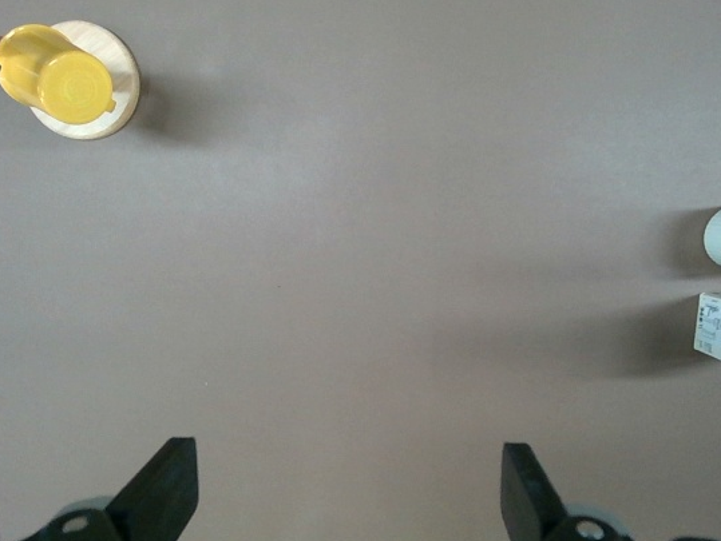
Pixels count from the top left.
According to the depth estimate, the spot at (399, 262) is 62.2cm from the camera.
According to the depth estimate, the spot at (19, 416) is 66.9cm from the camera.
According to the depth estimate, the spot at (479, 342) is 62.8cm from the camera.
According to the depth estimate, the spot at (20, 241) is 64.3cm from the camera.
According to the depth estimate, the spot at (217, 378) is 65.1cm from the camera.
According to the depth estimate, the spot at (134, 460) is 66.9cm from the camera.
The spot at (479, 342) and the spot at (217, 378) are 32.8cm apart.
